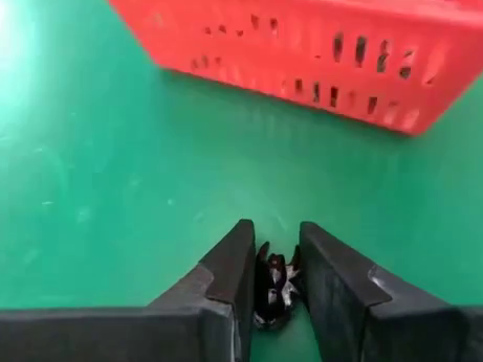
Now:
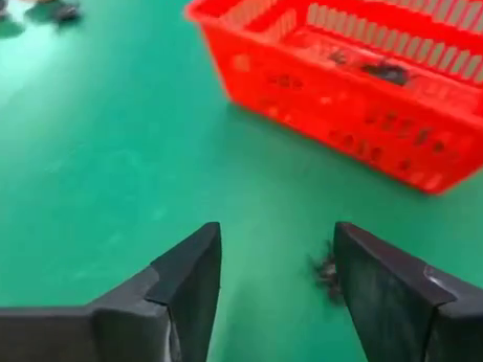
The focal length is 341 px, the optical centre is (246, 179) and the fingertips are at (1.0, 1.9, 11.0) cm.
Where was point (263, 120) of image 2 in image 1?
[199, 83]
